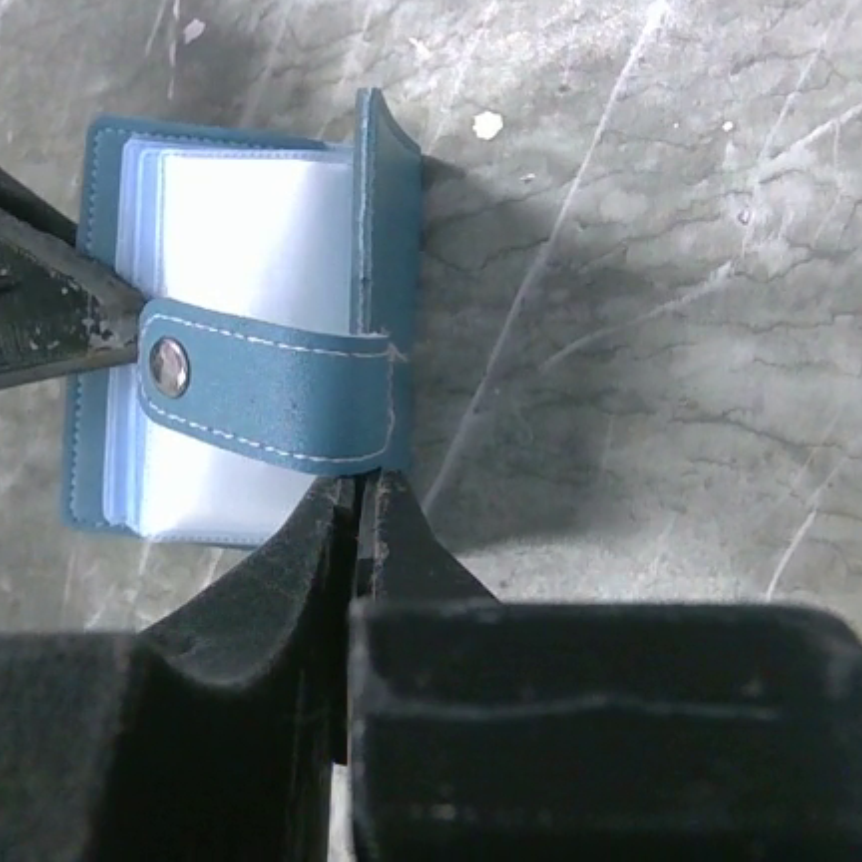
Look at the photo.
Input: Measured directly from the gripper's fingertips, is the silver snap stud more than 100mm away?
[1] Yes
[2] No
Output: 2
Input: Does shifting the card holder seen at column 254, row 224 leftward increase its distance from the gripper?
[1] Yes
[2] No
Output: 1
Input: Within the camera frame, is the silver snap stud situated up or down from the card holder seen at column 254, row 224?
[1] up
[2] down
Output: 2
